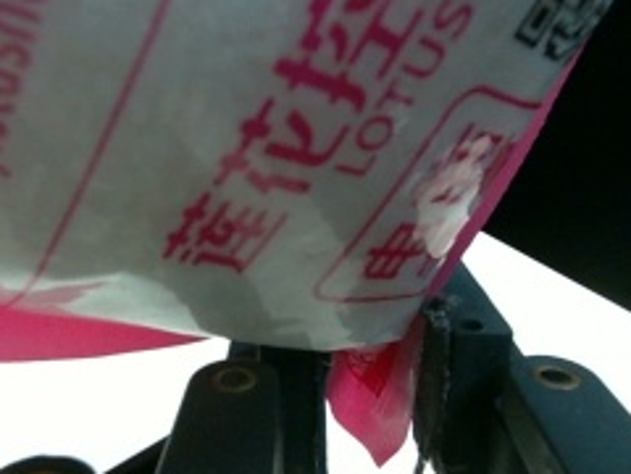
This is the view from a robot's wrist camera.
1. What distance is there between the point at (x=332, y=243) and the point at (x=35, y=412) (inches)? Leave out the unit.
5.8
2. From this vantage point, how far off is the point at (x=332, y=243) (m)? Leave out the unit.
0.062
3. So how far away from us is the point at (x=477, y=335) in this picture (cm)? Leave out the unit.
7.5
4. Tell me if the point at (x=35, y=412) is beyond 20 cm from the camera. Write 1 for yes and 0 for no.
0
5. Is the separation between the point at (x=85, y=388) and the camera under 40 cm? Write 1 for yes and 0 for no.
1
